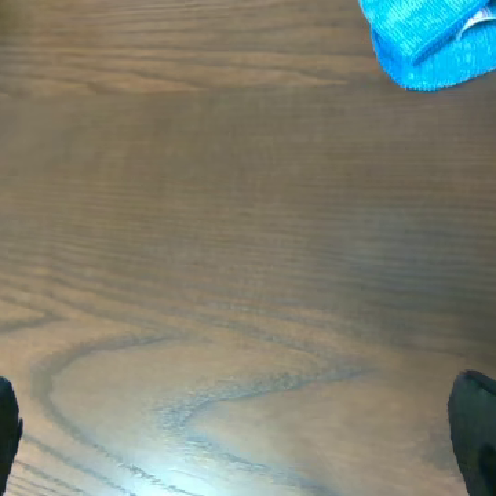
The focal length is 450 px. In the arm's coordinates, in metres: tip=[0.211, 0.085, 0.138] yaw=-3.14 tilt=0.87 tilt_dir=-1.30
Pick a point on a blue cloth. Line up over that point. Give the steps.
Blue cloth: pixel (436, 53)
Where the gripper would land: (312, 425)
Error right in the image ≈ 0.088 m
Error up in the image ≈ 0.204 m
Image right, in the arm's axes = (cos(yaw), sin(yaw)) = (cos(-3.14), sin(-3.14)) = (-1.000, -0.002)
Image up, in the arm's axes = (-sin(yaw), cos(yaw)) = (0.002, -1.000)
Move = error right · image right + error up · image up = 0.088 · (-1.000, -0.002) + 0.204 · (0.002, -1.000) = (-0.088, -0.204) m
Goal = tip + move = (0.211, 0.085) + (-0.088, -0.204) = (0.123, -0.119) m
Distance to move = √((-0.088)² + (-0.204)²) = 0.222 m
Lined up already (within 0.02 m)? 0.222 ≥ 0.02, so no
